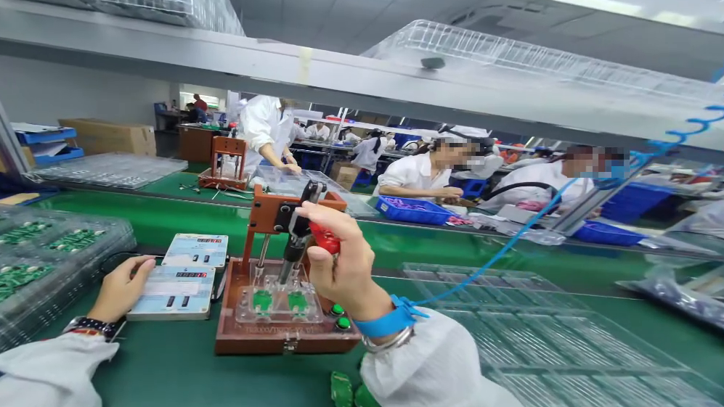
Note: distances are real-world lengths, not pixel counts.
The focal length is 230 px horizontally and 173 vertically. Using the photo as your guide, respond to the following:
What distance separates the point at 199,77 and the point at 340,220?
1.613 feet

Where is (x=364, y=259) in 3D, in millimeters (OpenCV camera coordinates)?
(0, 59, 192)

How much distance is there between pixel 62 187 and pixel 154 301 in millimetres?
783

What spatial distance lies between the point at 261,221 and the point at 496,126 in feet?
2.336

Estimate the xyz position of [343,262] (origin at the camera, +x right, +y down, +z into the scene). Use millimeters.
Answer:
(-15, 61, 183)

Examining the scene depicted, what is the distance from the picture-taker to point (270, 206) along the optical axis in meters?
0.270

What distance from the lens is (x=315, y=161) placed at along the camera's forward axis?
5.358 m

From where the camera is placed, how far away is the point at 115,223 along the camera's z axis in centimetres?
31.5

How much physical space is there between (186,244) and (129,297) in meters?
0.183

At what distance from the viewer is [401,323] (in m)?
0.230

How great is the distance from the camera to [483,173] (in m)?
6.388

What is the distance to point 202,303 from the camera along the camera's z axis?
0.938 ft

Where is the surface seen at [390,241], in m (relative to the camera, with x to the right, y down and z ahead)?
(0.160, 0.333, 1.632)

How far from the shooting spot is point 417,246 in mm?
1621

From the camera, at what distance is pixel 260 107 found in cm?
112.4

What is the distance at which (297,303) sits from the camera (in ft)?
1.052
